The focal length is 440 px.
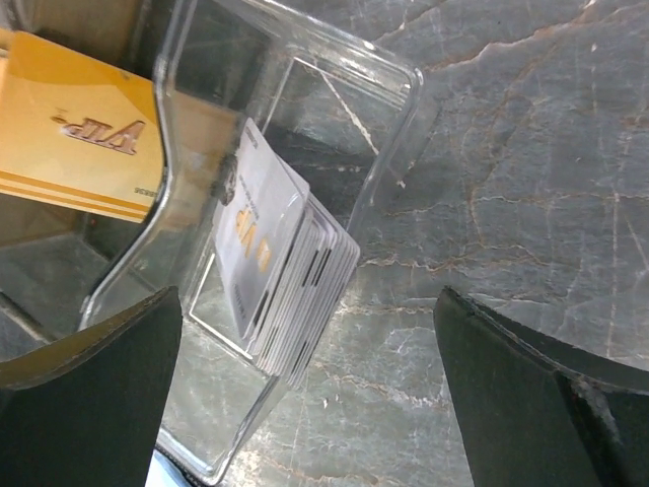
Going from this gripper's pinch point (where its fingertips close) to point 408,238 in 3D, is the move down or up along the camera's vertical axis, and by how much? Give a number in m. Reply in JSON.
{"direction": "up", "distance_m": 0.019}

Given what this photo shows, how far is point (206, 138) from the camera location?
0.179 meters

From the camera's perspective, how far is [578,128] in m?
0.157

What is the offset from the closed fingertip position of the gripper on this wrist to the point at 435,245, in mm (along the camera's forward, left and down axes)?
(32, -51, -17)

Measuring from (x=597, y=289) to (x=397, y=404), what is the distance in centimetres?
9.5

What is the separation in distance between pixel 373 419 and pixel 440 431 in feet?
0.100

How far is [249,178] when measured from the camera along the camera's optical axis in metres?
0.172

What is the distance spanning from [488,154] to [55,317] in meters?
0.200

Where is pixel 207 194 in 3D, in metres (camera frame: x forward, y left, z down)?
(0.198, 0.053, -0.022)

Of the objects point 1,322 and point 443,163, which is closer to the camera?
point 443,163

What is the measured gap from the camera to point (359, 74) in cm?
18.2

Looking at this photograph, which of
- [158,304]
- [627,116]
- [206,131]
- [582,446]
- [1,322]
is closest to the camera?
[582,446]

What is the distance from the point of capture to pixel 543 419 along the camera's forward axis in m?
0.081

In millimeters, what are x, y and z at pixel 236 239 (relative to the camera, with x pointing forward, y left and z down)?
(172, 35, -1)

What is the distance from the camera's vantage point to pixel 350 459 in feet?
0.700

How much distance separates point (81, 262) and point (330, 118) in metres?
0.161

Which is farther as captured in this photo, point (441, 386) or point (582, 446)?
point (441, 386)

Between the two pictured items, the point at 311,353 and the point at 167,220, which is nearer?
the point at 311,353

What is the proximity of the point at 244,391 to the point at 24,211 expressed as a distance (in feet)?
0.482

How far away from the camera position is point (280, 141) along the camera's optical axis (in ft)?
0.651

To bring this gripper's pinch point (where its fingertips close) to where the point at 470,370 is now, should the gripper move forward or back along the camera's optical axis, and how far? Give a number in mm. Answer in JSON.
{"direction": "back", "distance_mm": 33}

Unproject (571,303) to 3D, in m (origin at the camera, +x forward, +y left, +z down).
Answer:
(0.167, -0.093, 0.023)

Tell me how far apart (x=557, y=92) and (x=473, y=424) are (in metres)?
0.118

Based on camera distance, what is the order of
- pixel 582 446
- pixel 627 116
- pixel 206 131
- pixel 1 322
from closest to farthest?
pixel 582 446
pixel 627 116
pixel 206 131
pixel 1 322

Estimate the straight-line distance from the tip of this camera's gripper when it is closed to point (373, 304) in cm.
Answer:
5.5

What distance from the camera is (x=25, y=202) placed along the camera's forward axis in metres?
0.218

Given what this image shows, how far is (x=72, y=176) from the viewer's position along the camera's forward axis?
18.1cm
